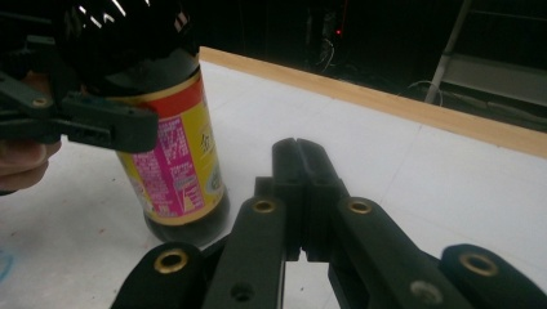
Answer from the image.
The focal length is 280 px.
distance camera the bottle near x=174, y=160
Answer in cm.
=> 16.1
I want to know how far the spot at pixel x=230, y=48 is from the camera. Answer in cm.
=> 146.2
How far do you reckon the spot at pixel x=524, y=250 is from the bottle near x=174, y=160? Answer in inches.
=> 10.4
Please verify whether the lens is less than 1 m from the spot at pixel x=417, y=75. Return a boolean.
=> false
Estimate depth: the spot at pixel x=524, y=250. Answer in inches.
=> 8.4
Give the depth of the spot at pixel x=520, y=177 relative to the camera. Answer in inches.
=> 10.8
